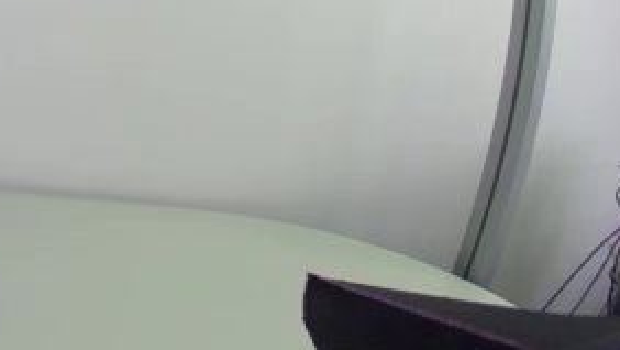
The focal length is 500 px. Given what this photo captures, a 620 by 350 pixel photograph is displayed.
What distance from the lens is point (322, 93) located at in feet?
2.74

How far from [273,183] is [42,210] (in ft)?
1.26

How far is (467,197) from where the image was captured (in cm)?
101.1

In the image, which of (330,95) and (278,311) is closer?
(278,311)

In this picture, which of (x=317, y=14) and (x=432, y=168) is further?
(x=432, y=168)

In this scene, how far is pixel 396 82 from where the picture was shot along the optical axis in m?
0.88

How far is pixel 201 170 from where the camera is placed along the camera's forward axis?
0.80 m

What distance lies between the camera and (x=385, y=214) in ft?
3.12

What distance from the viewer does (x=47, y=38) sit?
2.155ft

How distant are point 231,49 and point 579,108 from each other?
860 mm

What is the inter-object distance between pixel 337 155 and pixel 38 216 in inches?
19.84

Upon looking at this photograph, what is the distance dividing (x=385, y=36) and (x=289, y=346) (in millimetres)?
563

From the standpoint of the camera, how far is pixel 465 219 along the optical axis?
3.369ft

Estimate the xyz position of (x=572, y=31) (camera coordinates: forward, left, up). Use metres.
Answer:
(1.019, -0.635, 0.308)

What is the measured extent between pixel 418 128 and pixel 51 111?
64.2 centimetres

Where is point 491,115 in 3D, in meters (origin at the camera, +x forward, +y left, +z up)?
(0.974, -0.377, 0.114)

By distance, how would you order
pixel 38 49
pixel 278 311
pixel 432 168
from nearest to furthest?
pixel 278 311
pixel 38 49
pixel 432 168

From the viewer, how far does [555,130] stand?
3.548ft

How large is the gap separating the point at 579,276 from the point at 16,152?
1.36m

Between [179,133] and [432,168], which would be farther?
[432,168]

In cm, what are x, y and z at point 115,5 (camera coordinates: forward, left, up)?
(67.9, 28.2, 25.8)

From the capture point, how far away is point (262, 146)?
2.713 ft

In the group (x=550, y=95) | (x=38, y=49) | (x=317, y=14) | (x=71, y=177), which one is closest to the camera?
(x=38, y=49)
